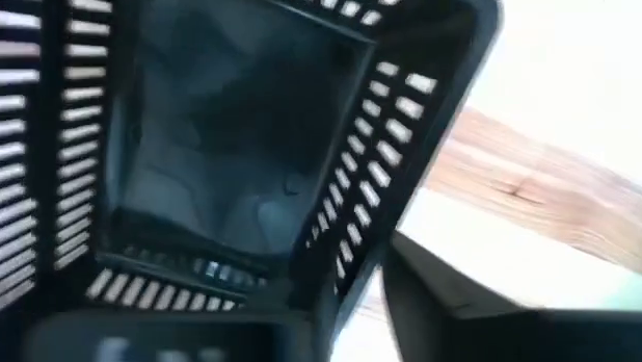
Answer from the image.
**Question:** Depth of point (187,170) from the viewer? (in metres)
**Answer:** 0.131 metres.

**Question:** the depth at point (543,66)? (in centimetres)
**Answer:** 12.1 centimetres.

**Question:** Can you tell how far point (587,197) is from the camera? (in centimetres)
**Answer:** 14.6 centimetres.

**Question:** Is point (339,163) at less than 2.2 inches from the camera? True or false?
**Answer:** False.

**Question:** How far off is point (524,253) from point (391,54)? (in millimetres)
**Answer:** 119 millimetres.

